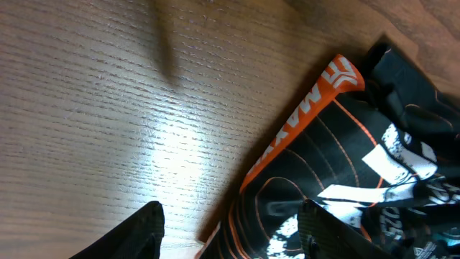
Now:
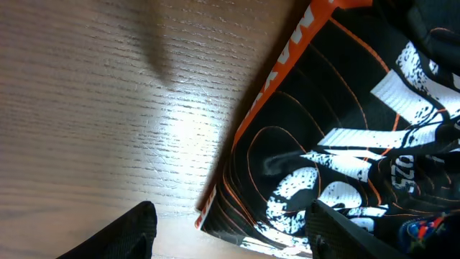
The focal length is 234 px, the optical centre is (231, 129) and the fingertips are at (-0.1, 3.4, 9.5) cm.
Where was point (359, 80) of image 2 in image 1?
[353, 150]
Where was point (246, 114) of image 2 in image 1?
[255, 161]
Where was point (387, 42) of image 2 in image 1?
[375, 123]
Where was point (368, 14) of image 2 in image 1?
[362, 100]
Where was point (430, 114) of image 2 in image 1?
[406, 177]
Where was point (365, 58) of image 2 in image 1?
[359, 134]
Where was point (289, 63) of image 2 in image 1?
[298, 128]
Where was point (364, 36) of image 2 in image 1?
[359, 117]
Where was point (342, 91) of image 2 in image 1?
[340, 156]
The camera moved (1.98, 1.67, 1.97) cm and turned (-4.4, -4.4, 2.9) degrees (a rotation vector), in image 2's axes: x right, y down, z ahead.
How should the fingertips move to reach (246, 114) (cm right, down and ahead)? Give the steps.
Same point in image 1: (255, 161)
Lens distortion: small
With the camera's turn undone = (255, 161) rotated by (4.4, 4.4, -2.9) degrees = (274, 141)
Shift in x = 274 − 246 = 28 px
Pixels from centre = 274 − 231 = 43 px
Depth = (focal length × move right − pixels from centre × move ahead) / shift = (234 × 1.98 − 43 × 1.97) / 28 = (463.32 − 84.71) / 28 = 378.61 / 28 = 13.5 cm
Right of the camera = (x − centre x) × depth / focal length = (246 − 231) × 13.5 / 234 = 0.9 cm
Down from the camera = (y − centre y) × depth / focal length = (114 − 129) × 13.5 / 234 = -0.9 cm
Offset = (right, down, depth) − fingertips = (0.9, -0.9, 13.5) − (-0.1, 3.4, 9.5) = (1.0, -4.3, 4.0) cm
Between the fingers? no
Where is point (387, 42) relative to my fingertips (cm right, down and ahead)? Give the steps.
Same point in image 1: (375, 123)
Lens distortion: small
With the camera's turn undone = (375, 123) rotated by (4.4, 4.4, -2.9) degrees = (401, 96)
Shift in y = 96 − 42 = 54 px
Pixels from centre = 96 − 129 = -33 px
Depth = (focal length × move down − pixels from centre × move ahead) / shift = (234 × 1.67 − (-33) × 1.97) / 54 = (390.78 − (-65.01)) / 54 = 455.79 / 54 = 8.4 cm
Right of the camera = (x − centre x) × depth / focal length = (387 − 231) × 8.4 / 234 = 5.6 cm
Down from the camera = (y − centre y) × depth / focal length = (42 − 129) × 8.4 / 234 = -3.1 cm
Offset = (right, down, depth) − fingertips = (5.6, -3.1, 8.4) − (-0.1, 3.4, 9.5) = (5.7, -6.5, -1.1) cm
Between the fingers? no
